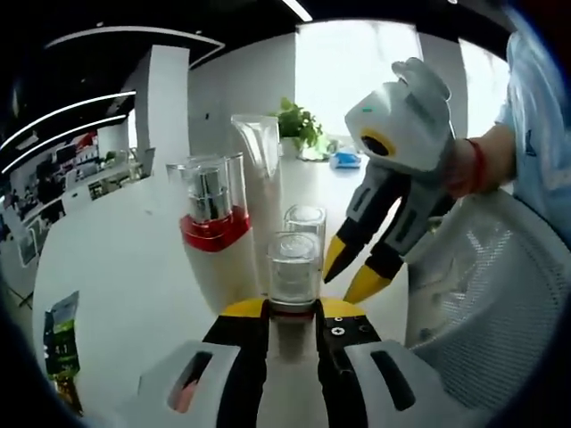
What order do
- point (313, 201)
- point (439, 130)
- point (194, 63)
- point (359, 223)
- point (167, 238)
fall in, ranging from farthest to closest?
1. point (194, 63)
2. point (313, 201)
3. point (167, 238)
4. point (359, 223)
5. point (439, 130)

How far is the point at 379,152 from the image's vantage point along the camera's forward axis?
0.394 ft

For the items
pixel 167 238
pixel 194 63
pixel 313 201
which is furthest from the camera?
pixel 194 63

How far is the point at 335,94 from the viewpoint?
2055 mm

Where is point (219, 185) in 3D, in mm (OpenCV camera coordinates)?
(-36, -15, 93)

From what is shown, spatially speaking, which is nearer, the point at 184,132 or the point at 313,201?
the point at 313,201

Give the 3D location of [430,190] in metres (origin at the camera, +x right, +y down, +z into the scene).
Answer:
(0.105, -0.018, 0.112)

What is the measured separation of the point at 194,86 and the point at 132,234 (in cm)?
378.0

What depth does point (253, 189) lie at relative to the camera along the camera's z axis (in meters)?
0.122

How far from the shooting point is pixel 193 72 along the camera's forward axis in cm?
259.7

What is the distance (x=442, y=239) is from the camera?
0.641 ft

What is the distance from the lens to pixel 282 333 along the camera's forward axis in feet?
0.525

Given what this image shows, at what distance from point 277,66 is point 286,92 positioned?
0.470 m

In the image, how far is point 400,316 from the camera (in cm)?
16.3

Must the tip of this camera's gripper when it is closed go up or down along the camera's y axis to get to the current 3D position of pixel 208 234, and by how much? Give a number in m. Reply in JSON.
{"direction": "up", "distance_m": 0.040}

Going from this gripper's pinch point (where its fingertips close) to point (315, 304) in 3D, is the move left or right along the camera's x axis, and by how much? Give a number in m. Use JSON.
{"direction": "right", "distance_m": 0.018}

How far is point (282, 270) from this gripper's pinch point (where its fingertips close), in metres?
0.044

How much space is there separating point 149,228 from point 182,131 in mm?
2746

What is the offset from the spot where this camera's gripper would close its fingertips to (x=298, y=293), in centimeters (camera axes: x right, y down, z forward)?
(0.7, -0.9, -3.2)

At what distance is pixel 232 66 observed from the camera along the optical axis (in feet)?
7.637

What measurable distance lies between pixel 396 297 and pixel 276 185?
0.640ft

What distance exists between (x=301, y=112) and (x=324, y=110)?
1.424m

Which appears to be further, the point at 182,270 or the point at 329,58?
the point at 329,58

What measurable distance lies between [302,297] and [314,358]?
96mm

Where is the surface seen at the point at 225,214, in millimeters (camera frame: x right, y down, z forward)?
(-35, 0, 100)

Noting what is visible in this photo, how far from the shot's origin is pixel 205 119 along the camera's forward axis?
9.036ft

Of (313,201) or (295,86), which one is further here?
(295,86)
